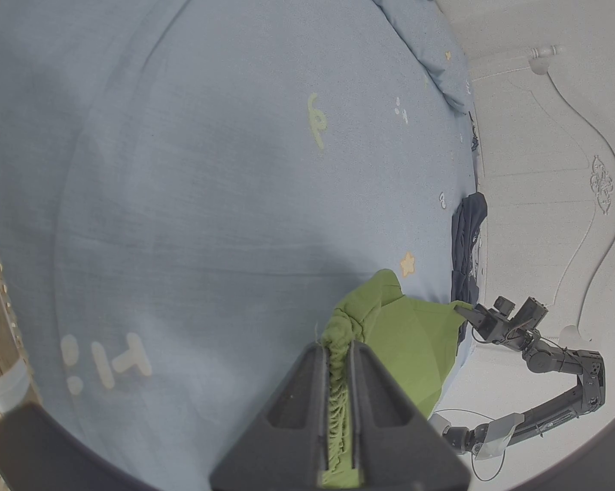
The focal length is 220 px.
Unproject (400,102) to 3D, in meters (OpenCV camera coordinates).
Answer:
(0.145, -0.230, 0.295)

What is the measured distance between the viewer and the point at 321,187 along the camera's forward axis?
0.618 ft

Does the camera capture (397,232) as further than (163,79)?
Yes

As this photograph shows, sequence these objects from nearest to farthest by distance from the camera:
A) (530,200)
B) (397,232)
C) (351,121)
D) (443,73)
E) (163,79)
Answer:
(163,79) → (351,121) → (397,232) → (443,73) → (530,200)

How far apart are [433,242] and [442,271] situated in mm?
94

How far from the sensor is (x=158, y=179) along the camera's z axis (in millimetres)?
108

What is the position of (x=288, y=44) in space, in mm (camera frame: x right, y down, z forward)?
(-23, -178, 154)

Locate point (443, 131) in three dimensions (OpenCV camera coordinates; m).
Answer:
(0.342, -0.290, 0.458)

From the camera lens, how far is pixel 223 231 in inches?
5.33

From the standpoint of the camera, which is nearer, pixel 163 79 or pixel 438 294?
pixel 163 79

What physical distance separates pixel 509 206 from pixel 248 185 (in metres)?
1.012

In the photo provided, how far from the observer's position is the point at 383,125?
25.6cm

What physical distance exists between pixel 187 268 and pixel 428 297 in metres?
0.394

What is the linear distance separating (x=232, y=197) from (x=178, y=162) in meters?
0.039

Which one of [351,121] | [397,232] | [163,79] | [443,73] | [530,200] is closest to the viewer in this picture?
[163,79]

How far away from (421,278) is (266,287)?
289 millimetres

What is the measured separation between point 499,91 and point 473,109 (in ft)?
0.537

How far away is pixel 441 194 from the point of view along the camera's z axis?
41.9cm

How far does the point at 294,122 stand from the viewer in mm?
166

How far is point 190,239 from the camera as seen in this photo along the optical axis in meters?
0.123

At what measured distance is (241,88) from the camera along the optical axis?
0.133m

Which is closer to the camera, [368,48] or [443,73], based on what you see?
[368,48]

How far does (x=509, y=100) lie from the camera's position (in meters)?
0.625
